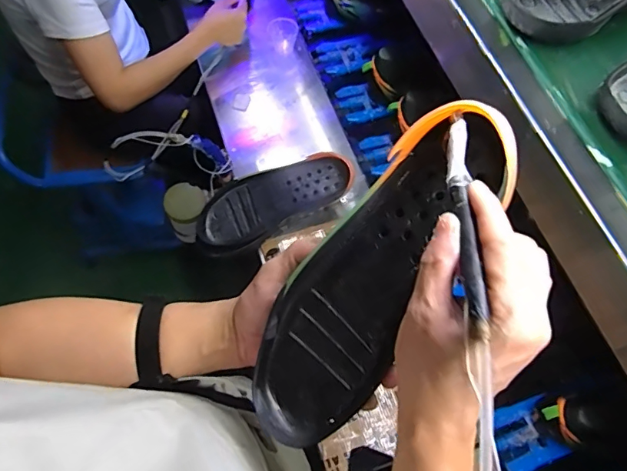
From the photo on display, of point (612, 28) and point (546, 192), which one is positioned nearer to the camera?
point (612, 28)

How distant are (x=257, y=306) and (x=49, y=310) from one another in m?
0.192

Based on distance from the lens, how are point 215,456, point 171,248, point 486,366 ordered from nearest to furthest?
point 486,366
point 215,456
point 171,248

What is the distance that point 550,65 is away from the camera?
20.59 inches

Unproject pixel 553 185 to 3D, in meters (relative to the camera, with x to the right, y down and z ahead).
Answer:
(0.484, -0.102, 0.941)

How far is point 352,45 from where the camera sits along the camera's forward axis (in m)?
1.115

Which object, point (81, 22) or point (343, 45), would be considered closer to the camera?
point (81, 22)

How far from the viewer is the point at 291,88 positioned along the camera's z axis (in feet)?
3.328

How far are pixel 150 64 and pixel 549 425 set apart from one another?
0.956 m

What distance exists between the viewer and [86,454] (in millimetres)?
269

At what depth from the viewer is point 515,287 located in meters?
0.250

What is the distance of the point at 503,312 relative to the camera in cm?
24.7

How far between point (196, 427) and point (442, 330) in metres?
0.212

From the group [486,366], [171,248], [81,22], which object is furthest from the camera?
[171,248]

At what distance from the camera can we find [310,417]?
356 mm

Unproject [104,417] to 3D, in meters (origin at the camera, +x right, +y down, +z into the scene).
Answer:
(-0.135, 0.117, 0.301)

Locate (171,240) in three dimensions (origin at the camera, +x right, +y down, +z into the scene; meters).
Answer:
(-0.498, 0.018, 1.638)

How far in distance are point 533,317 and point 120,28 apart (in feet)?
3.539

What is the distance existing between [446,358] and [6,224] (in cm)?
195.3

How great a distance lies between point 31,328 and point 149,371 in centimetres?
10.7

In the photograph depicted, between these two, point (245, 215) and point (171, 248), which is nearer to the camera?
point (245, 215)

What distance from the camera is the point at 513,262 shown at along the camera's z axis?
25.6cm

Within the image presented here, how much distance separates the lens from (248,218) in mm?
828
